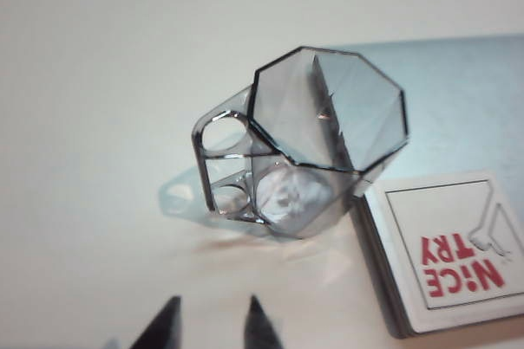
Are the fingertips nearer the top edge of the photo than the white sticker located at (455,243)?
no

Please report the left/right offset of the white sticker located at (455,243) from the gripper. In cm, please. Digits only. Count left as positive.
-13

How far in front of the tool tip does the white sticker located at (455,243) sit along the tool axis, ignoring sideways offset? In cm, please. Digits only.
13

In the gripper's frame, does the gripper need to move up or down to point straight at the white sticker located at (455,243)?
down

